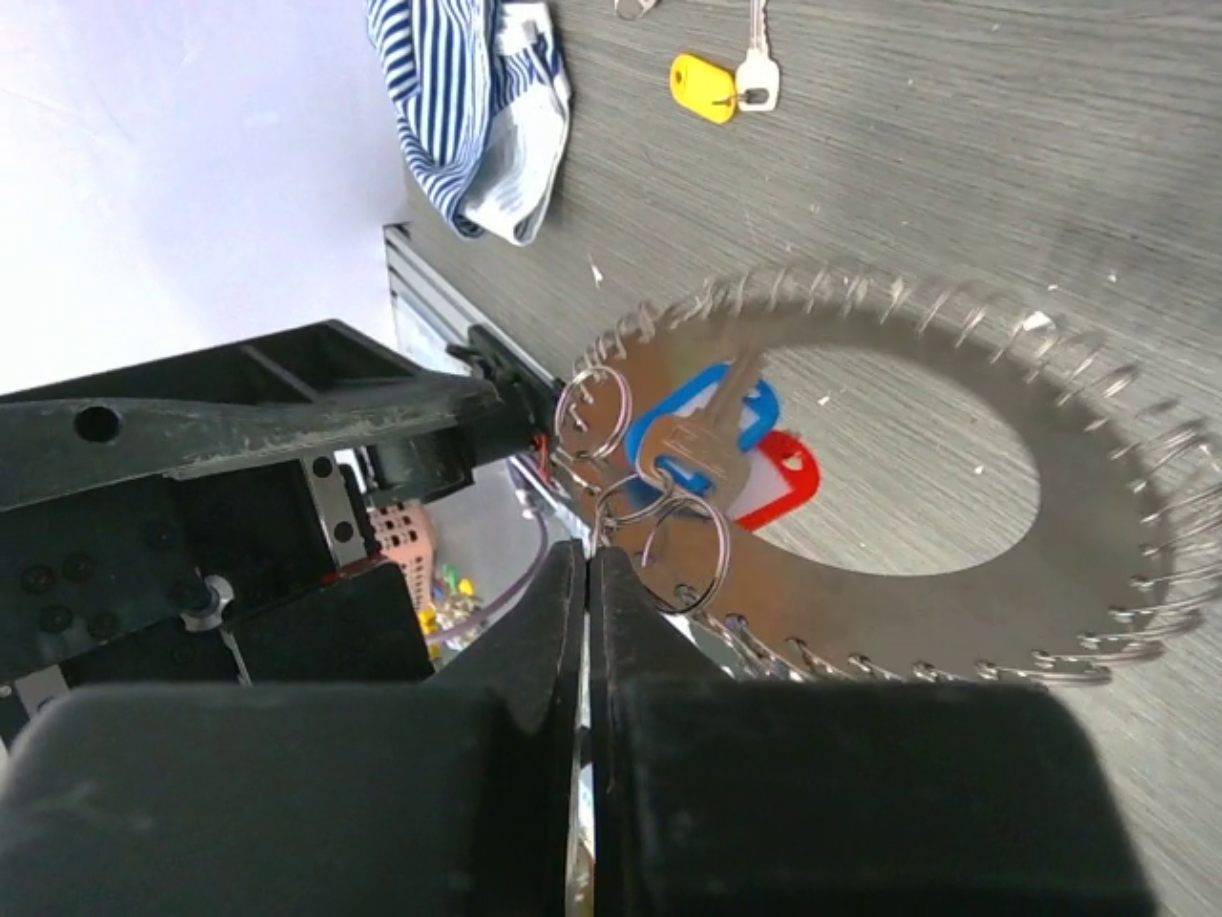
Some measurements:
Query: How far does the camera sit from the bare key at (757, 81)? Answer in a sentence.
Result: That's 12.7 inches.
Query: how wide the yellow tag at (701, 86) is? Tell me briefly.
Result: Roughly 0.9 inches.
